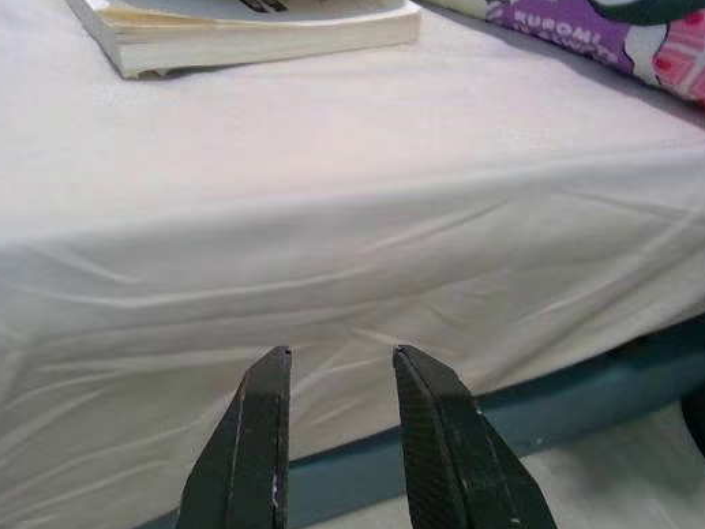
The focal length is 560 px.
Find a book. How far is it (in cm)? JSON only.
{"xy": [160, 23], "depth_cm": 28.6}
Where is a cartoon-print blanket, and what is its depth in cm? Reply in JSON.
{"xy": [653, 26], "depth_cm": 32.7}
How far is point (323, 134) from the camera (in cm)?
27.3
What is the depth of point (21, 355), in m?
0.227
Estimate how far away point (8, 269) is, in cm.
21.2
